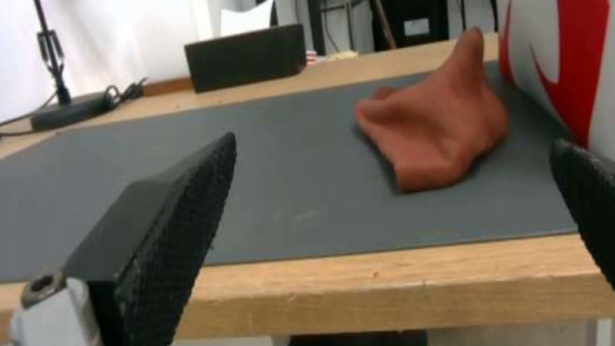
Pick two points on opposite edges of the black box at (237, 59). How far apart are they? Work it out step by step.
Real size ≈ 24.2 cm
Opposite edges: (189, 68), (305, 47)
Size in pixels = √((305 − 189)² + (68 − 47)²) = 118 px
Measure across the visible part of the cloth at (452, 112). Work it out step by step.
Real size ≈ 9.9 cm
Opposite edges: (385, 156), (489, 88)
Size in pixels = √((489 − 385)² + (156 − 88)²) = 124 px
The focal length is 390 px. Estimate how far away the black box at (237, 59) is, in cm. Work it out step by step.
Depth = focal length × real size ÷ size in pixels = 390 × 24.2 ÷ 118 = 80.0 cm
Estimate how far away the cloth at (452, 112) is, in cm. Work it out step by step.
Depth = focal length × real size ÷ size in pixels = 390 × 9.9 ÷ 124 = 31.1 cm
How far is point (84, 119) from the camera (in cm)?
77.8
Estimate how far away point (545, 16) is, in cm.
31.1
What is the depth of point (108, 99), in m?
0.818
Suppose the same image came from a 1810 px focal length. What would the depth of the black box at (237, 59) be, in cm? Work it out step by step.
Depth = focal length × real size ÷ size in pixels = 1810 × 24.2 ÷ 118 = 371.2 cm
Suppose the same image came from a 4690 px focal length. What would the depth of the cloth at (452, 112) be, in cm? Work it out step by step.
Depth = focal length × real size ÷ size in pixels = 4690 × 9.9 ÷ 124 = 374.4 cm
